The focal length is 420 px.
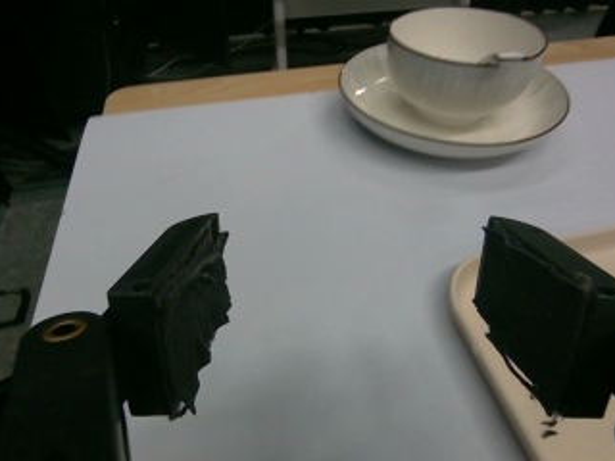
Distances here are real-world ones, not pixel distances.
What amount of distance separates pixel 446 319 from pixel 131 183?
0.758 ft

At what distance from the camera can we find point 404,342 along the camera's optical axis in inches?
8.23

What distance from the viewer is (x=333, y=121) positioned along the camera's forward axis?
0.356 meters

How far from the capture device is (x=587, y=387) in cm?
7.2

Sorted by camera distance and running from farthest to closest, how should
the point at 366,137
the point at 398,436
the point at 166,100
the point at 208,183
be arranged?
the point at 166,100 → the point at 366,137 → the point at 208,183 → the point at 398,436

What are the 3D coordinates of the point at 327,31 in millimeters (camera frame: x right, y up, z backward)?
(102, 1000, -2090)

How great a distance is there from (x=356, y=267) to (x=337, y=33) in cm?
210.7

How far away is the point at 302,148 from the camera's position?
1.080 ft

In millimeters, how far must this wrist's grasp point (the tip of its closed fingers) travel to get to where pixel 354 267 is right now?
132

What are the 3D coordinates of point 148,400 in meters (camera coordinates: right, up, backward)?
(-0.028, -0.030, -0.074)

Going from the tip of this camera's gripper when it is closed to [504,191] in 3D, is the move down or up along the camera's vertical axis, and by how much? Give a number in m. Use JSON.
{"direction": "up", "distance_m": 0.035}

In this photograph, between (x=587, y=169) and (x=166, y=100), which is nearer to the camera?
(x=587, y=169)

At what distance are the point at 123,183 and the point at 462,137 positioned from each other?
256 millimetres

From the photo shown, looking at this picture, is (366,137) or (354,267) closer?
(354,267)

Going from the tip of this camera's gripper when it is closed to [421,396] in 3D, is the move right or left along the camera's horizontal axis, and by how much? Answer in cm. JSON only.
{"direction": "right", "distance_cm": 4.1}

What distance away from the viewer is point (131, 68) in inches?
61.00

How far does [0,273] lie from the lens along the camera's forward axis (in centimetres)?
105.8

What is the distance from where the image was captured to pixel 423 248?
0.253m

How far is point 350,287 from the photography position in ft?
0.767

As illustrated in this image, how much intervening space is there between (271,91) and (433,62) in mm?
204

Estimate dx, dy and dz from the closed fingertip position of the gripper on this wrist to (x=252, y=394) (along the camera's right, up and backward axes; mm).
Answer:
(-36, -68, -78)

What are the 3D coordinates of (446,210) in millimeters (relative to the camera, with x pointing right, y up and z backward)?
(93, 13, -277)

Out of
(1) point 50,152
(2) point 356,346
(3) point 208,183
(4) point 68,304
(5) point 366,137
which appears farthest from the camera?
(1) point 50,152

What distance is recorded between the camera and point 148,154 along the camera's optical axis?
0.326m

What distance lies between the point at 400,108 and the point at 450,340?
8.39 inches

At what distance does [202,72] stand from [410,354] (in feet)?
6.046
